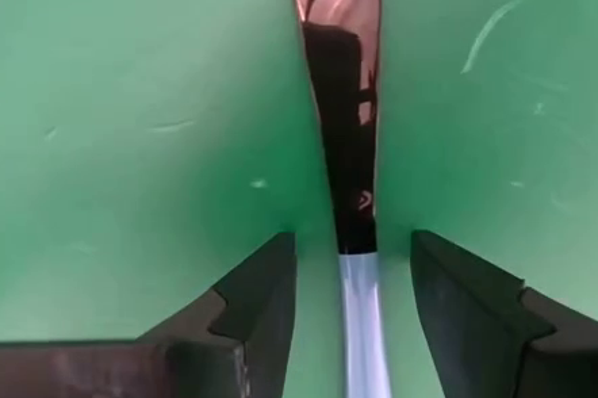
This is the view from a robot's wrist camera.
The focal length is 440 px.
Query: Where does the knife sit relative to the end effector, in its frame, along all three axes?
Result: Left: 0.2 inches, up: 1.5 inches and back: 0.1 inches
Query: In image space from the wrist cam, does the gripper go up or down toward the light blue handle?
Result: Down
